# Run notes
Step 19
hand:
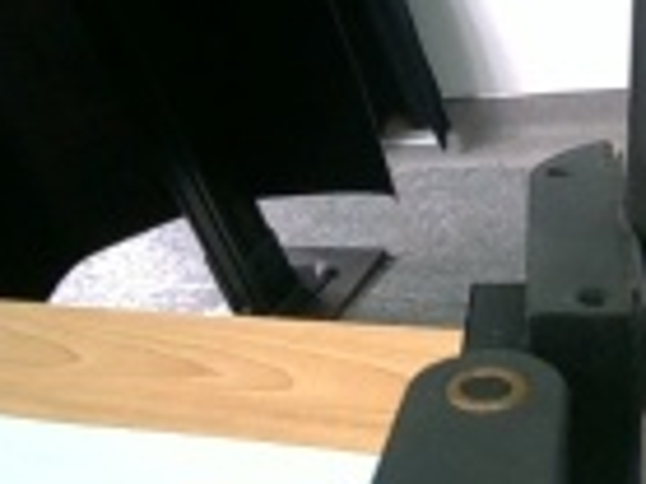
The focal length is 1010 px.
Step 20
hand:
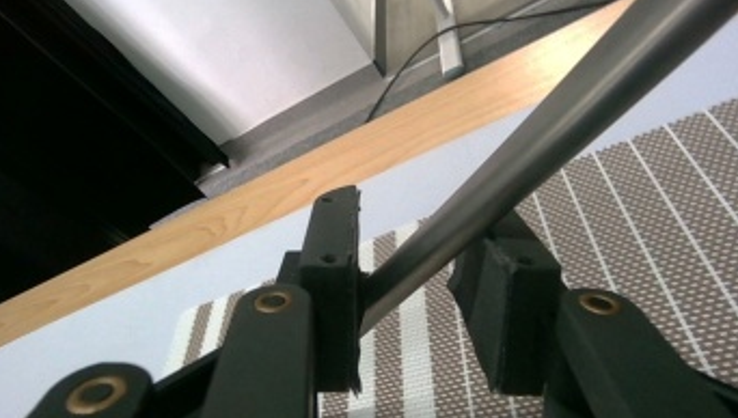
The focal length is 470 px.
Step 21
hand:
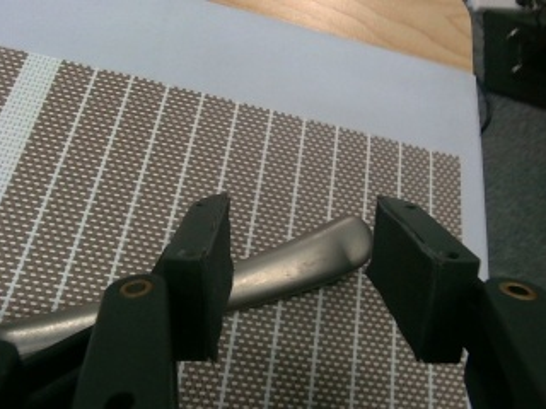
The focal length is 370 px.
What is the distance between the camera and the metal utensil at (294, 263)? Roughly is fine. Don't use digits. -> Ten centimetres.
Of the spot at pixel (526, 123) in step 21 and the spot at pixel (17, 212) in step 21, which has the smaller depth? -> The spot at pixel (17, 212) in step 21.
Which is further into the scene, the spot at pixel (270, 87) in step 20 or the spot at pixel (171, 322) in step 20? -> The spot at pixel (270, 87) in step 20.
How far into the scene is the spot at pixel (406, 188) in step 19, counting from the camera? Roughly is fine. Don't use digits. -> One hundred ninety-seven centimetres.
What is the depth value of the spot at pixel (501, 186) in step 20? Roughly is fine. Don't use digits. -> Eight centimetres.
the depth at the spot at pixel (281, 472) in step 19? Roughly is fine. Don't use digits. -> Thirty-nine centimetres.
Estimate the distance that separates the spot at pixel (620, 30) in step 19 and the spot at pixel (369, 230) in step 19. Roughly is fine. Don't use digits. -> Fifty-nine centimetres.
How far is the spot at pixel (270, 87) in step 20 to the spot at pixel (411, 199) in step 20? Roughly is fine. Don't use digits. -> One hundred sixty-seven centimetres.
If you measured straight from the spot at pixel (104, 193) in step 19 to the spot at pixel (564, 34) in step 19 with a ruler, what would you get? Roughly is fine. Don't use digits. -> Eighty-four centimetres.
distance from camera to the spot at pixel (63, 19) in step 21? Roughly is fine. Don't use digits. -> Thirteen centimetres.
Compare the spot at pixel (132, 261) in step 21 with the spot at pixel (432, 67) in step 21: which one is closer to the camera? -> The spot at pixel (132, 261) in step 21.
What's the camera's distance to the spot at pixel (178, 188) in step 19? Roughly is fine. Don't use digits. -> One hundred sixty-six centimetres.
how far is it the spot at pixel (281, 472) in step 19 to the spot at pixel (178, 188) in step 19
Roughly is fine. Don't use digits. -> One hundred thirty centimetres.
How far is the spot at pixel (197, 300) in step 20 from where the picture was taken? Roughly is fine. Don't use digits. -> Twenty-seven centimetres.
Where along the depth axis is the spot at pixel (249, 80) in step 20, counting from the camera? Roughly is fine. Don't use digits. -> One hundred seventy-six centimetres.
